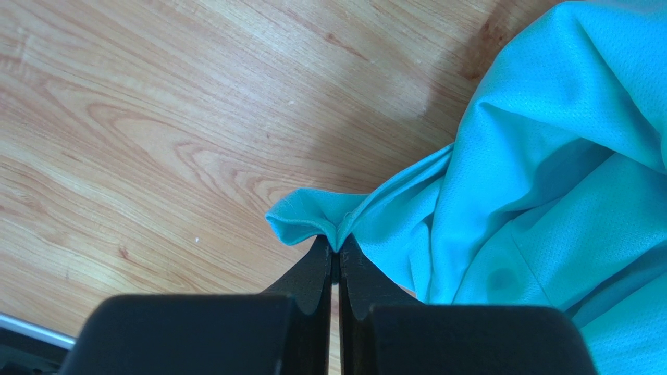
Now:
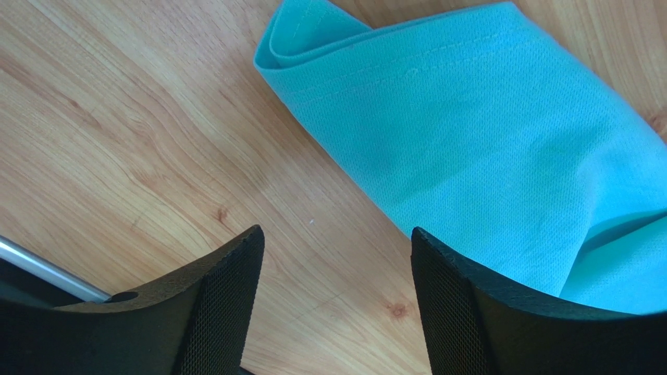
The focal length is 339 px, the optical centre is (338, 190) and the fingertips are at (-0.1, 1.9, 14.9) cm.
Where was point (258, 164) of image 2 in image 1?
[125, 202]
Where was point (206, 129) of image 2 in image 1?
[72, 186]
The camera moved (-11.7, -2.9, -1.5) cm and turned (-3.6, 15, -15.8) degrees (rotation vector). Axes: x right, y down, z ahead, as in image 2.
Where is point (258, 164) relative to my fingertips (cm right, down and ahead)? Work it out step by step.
In image 1: (125, 202)
Lens distortion: small
With the camera's turn undone = (125, 202) rotated by (3.6, -15, 15.8) degrees = (-18, 94)
Parallax in x = -18 - 258 = -276 px
Pixels from centre = -18 - 338 = -356 px
Depth = (focal length * move right - pixels from centre * move ahead) / parallax = (339 * (-11.7) - (-356) * (-1.5)) / (-276) = (-3966.3 - 534) / (-276) = -4500.3 / (-276) = 16.3 cm
Right of the camera = (x - centre x) * depth / focal length = (258 - 338) * 16.3 / 339 = -3.8 cm
Down from the camera = (y - centre y) * depth / focal length = (164 - 190) * 16.3 / 339 = -1.3 cm
From the fingertips = (right, down, depth) - fingertips = (-3.8, -1.3, 16.3) - (-0.1, 1.9, 14.9) = (-3.7, -3.2, 1.4) cm
Is that point where the fingertips would close? no
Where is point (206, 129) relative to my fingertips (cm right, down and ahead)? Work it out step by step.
In image 1: (72, 186)
Lens distortion: small
With the camera's turn undone = (72, 186) rotated by (3.6, -15, 15.8) degrees = (-97, 50)
Parallax in x = -97 - 206 = -303 px
Pixels from centre = -97 - 338 = -435 px
Depth = (focal length * move right - pixels from centre * move ahead) / parallax = (339 * (-11.7) - (-435) * (-1.5)) / (-303) = (-3966.3 - 652.5) / (-303) = -4618.8 / (-303) = 15.2 cm
Right of the camera = (x - centre x) * depth / focal length = (206 - 338) * 15.2 / 339 = -5.9 cm
Down from the camera = (y - centre y) * depth / focal length = (129 - 190) * 15.2 / 339 = -2.7 cm
From the fingertips = (right, down, depth) - fingertips = (-5.9, -2.7, 15.2) - (-0.1, 1.9, 14.9) = (-5.8, -4.6, 0.3) cm
Is that point where the fingertips would close? no
